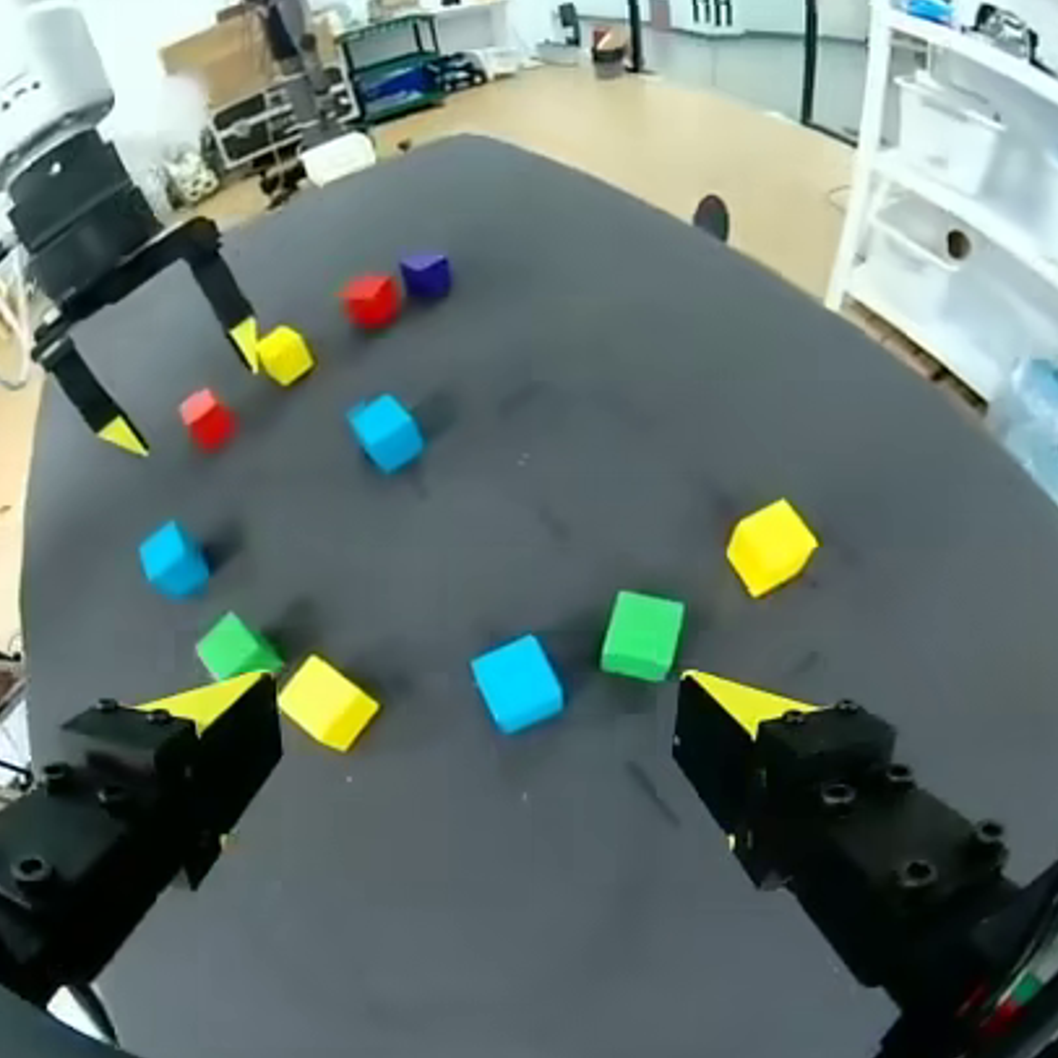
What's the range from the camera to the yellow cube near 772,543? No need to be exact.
23 centimeters

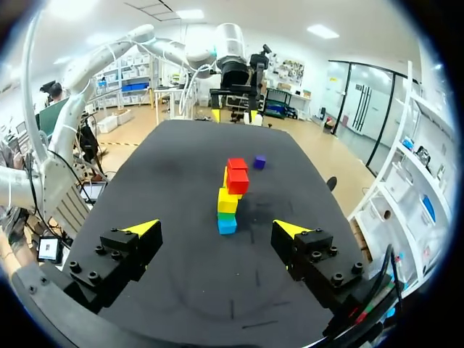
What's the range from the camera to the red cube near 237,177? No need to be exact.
24 centimeters

